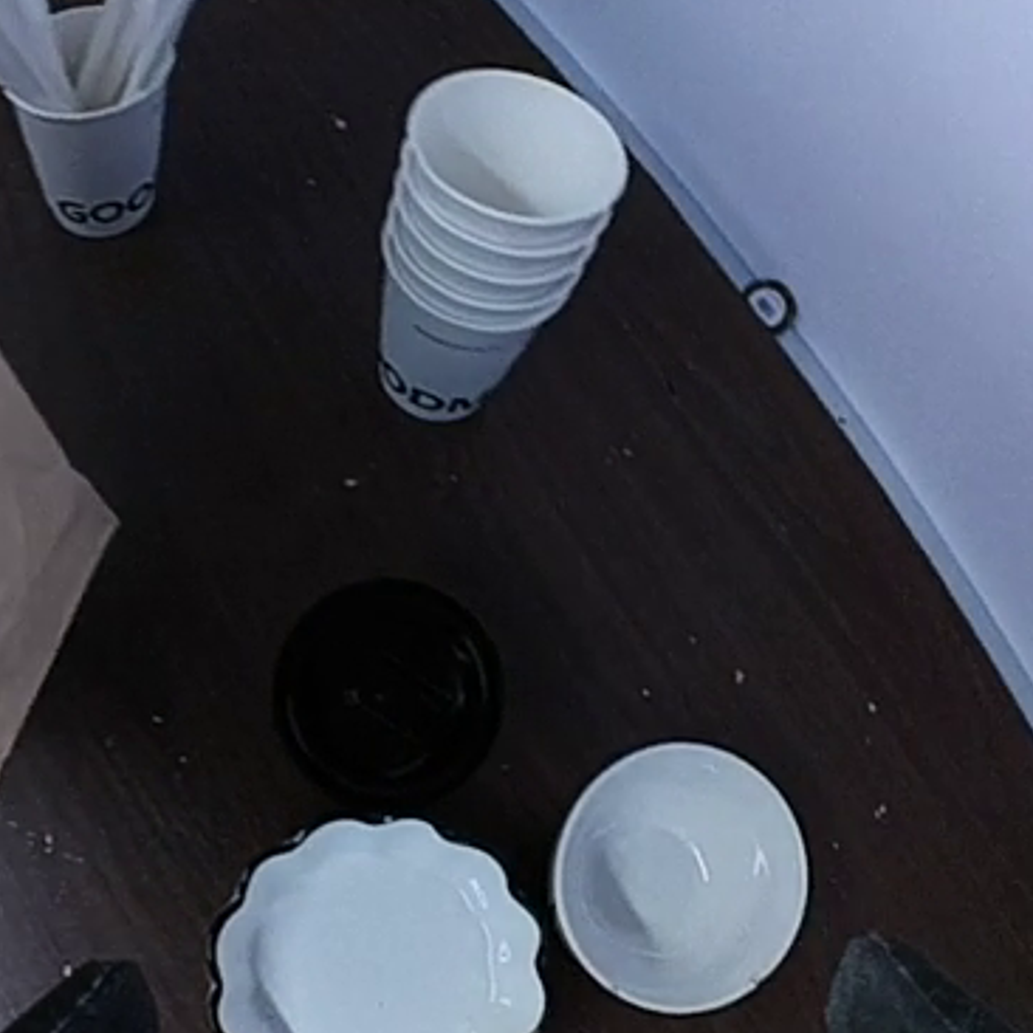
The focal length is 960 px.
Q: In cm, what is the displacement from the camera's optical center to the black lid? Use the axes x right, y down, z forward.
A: -3.6, 7.8, 37.4
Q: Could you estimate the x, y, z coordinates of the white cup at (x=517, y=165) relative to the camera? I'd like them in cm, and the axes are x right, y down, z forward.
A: 1.7, -14.3, 39.4
